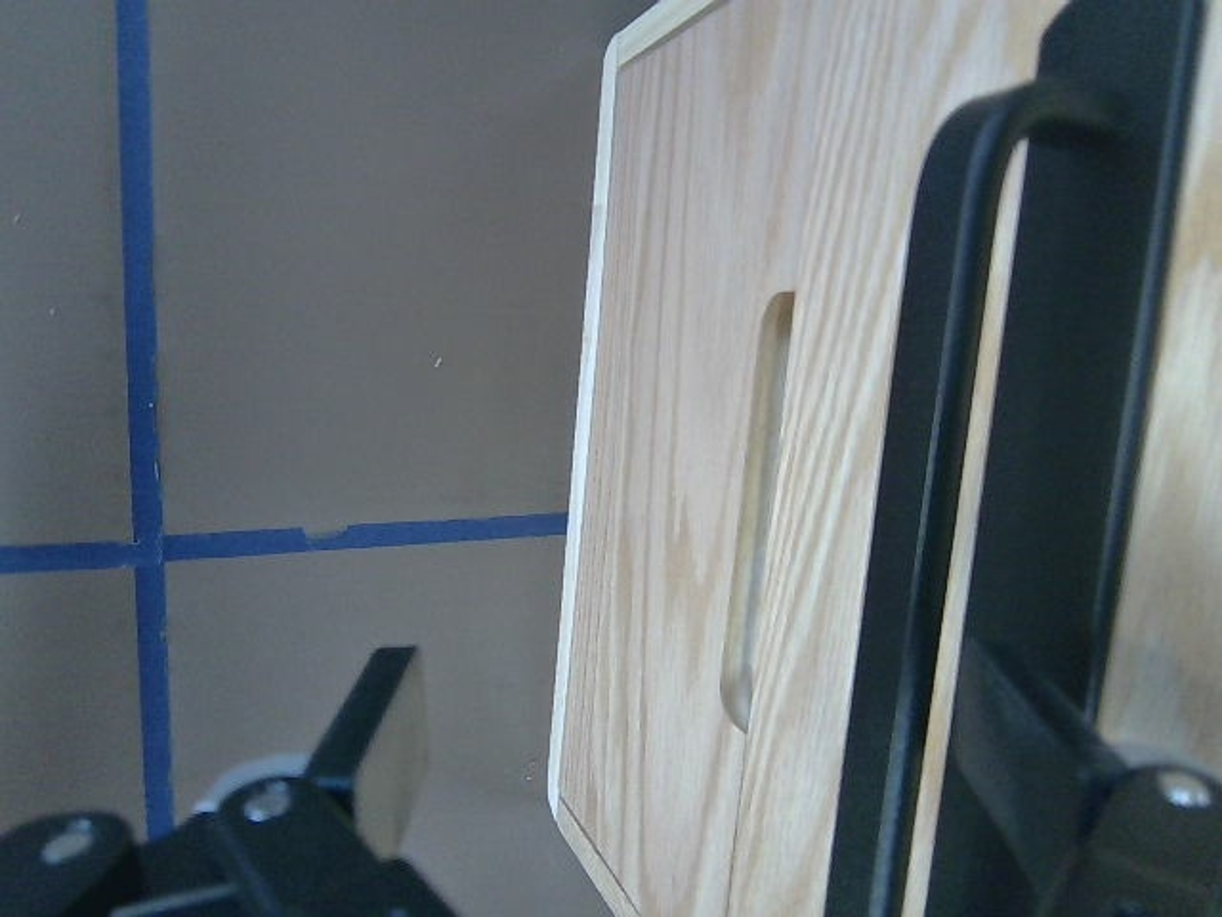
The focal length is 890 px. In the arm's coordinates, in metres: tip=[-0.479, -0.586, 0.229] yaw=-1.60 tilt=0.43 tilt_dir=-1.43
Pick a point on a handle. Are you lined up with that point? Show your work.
Handle: pixel (974, 144)
Going straight down, the gripper lands at: (435, 483)
Gap right in the picture ≈ 0.031 m
Gap up in the picture ≈ 0.087 m
Picture right, in the arm's axes = (cos(yaw), sin(yaw)) = (cos(-1.60), sin(-1.60)) = (-0.029, -1.000)
Picture up, in the arm's axes = (-sin(yaw), cos(yaw)) = (1.000, -0.029)
Move = gap right × picture right + gap up × picture up = 0.031 × (-0.029, -1.000) + 0.087 × (1.000, -0.029) = (0.086, -0.034) m
New position = tip + move = (-0.479, -0.586) + (0.086, -0.034) = (-0.393, -0.620) m
Distance to move = √(0.086² + (-0.034)²) = 0.092 m
Lined up (within 0.02 m)? 0.092 ≥ 0.02, so no
